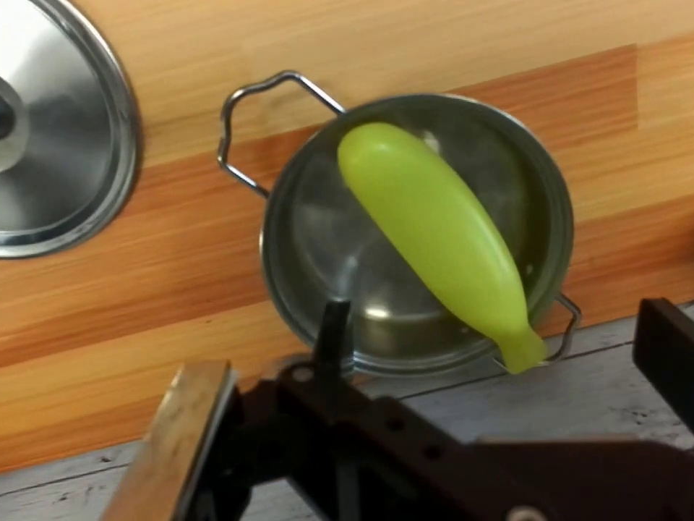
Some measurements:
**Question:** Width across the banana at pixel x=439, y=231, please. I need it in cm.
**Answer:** 3.0 cm.

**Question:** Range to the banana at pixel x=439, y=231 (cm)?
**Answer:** 16.7 cm.

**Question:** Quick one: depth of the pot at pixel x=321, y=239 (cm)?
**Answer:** 19.2 cm.

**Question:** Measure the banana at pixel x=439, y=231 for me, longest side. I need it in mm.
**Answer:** 102 mm.

